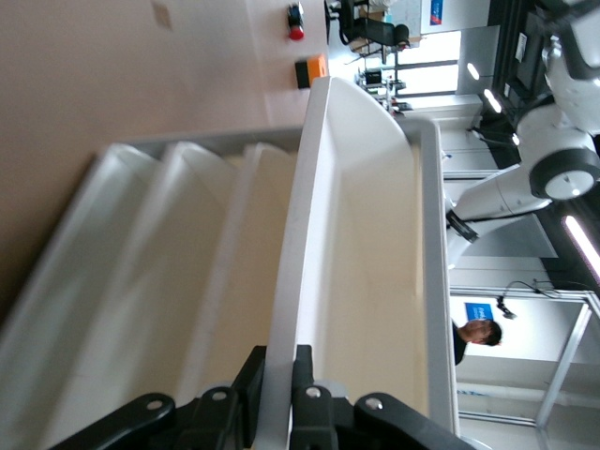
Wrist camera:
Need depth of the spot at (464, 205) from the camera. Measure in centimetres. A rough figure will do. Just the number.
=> 80
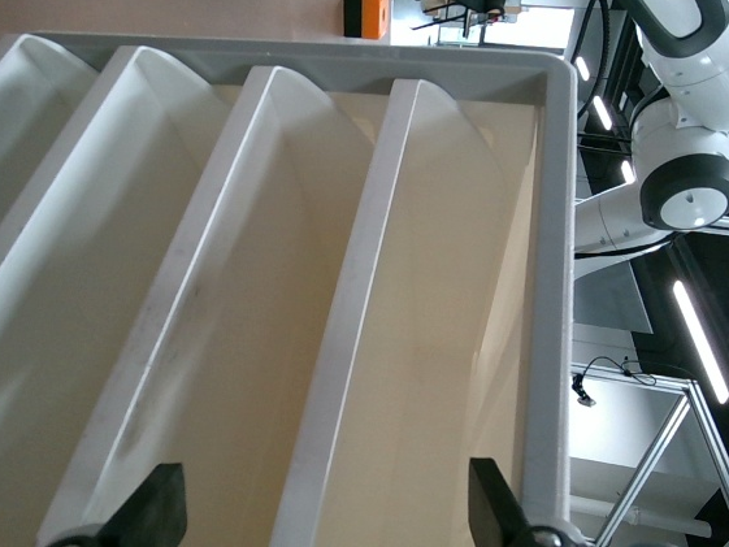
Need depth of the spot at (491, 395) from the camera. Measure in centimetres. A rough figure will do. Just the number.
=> 19
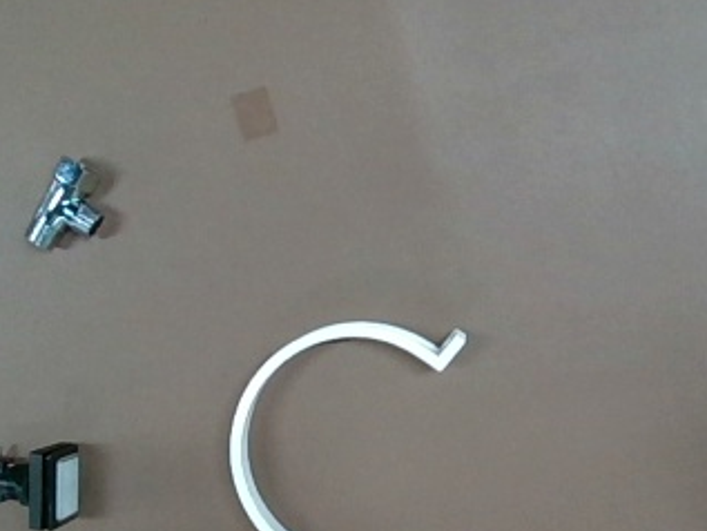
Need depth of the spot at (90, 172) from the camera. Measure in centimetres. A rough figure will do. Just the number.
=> 56
